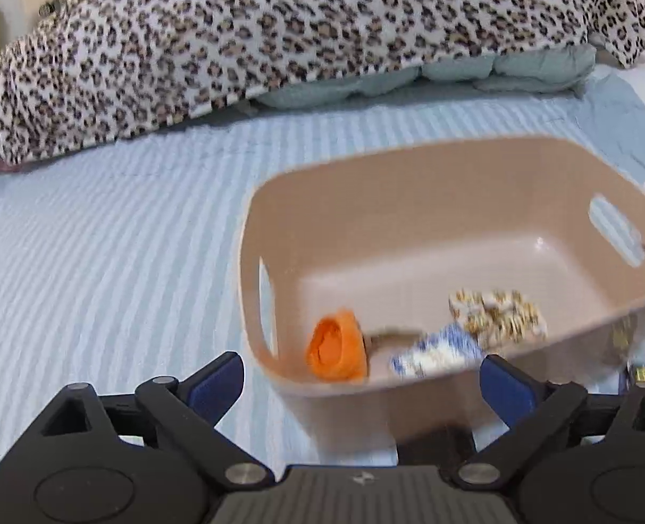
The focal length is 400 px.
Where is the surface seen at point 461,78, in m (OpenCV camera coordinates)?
(0.261, -0.357, 0.679)

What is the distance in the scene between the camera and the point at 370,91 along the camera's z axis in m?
0.662

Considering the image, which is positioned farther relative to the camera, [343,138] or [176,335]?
[343,138]

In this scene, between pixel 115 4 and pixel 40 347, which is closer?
pixel 40 347

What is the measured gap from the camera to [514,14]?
1.693 ft

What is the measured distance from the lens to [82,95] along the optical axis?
582 mm

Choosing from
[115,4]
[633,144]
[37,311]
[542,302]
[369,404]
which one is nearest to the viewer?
[369,404]

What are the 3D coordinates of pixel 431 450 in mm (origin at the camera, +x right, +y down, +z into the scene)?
(62, 111, 208)

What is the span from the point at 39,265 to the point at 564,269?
61.6 cm

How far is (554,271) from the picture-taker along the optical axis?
1.115ft

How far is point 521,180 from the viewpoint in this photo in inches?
13.34

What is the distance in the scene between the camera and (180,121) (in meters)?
0.656

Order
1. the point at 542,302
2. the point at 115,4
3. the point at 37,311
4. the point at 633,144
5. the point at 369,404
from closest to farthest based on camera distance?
1. the point at 369,404
2. the point at 542,302
3. the point at 37,311
4. the point at 633,144
5. the point at 115,4

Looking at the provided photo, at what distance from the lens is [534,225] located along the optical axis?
364mm

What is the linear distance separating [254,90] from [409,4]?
0.286 meters

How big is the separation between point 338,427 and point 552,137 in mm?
305

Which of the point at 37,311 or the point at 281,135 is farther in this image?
the point at 281,135

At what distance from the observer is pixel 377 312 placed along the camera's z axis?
0.339 m

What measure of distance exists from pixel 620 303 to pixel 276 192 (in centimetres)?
30.6

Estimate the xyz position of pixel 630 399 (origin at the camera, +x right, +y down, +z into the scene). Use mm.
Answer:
(72, 33, 69)

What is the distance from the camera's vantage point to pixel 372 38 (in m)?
0.555

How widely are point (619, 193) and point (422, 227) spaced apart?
0.184 m

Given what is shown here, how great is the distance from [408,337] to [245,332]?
6.47 inches
